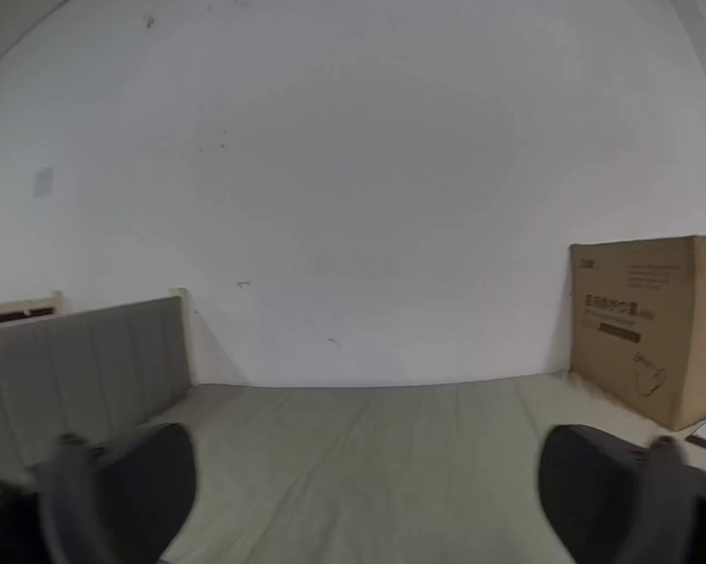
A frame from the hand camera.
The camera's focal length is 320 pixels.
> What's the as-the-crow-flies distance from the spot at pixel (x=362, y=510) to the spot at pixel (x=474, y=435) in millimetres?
Estimated: 367 mm.
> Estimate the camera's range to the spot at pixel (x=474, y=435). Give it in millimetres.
Roughly 714 mm.
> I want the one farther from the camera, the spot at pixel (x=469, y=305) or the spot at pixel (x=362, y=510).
the spot at pixel (x=469, y=305)
